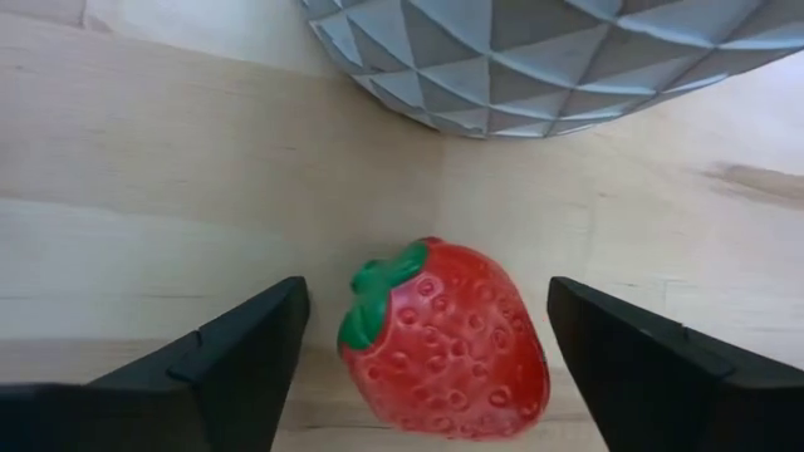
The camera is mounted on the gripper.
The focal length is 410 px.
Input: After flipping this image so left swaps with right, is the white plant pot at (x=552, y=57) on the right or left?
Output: left
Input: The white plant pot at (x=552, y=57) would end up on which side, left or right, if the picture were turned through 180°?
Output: left
